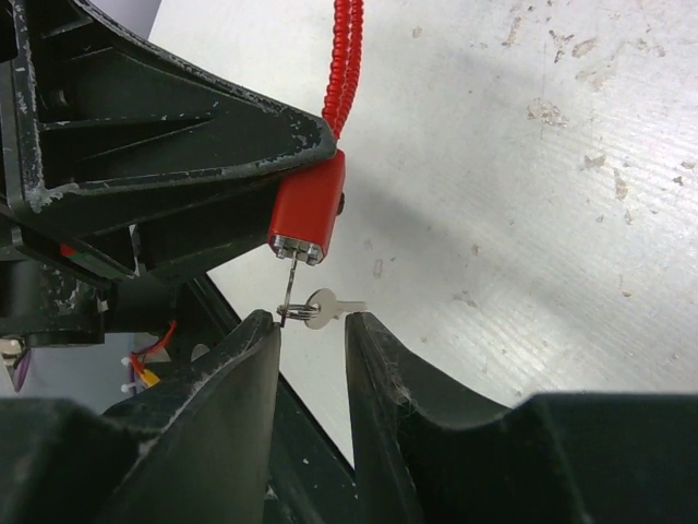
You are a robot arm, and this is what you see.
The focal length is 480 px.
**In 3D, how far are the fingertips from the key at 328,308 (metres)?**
Around 0.007 metres.

